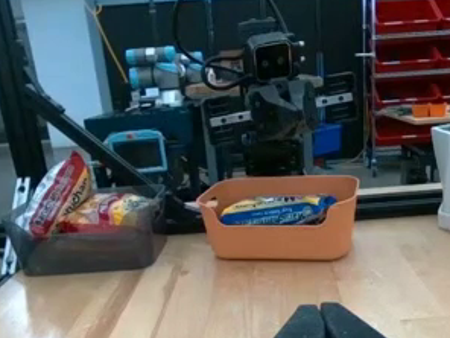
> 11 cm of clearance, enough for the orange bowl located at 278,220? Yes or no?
No
